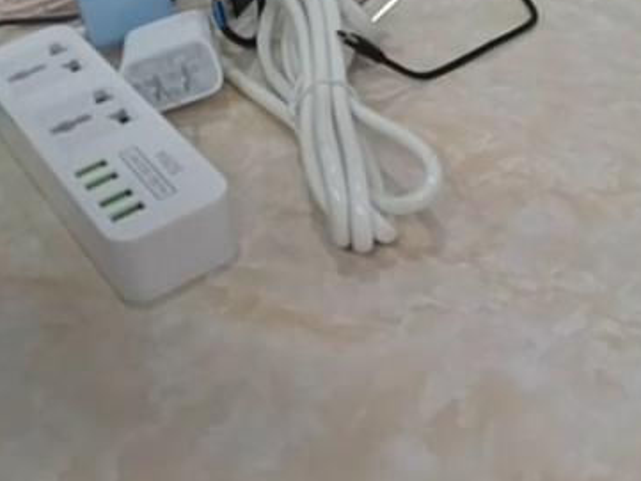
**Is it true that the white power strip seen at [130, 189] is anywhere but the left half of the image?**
no

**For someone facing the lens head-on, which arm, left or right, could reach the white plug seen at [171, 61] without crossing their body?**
right

